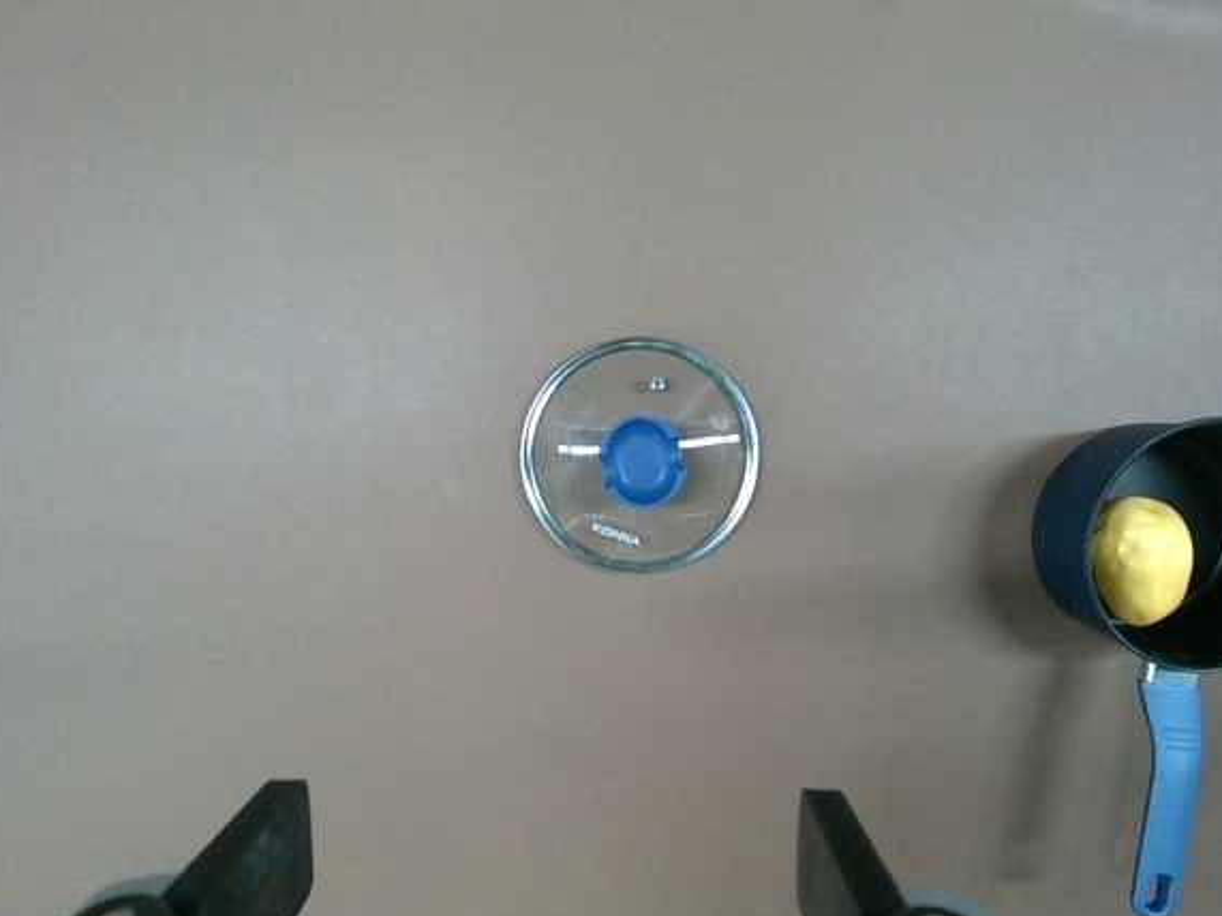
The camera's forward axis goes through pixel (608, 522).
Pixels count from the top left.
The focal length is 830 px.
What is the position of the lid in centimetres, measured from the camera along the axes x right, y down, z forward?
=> (2.2, -4.5, 55.4)
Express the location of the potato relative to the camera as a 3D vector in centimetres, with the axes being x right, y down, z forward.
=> (36.0, 2.5, 55.5)
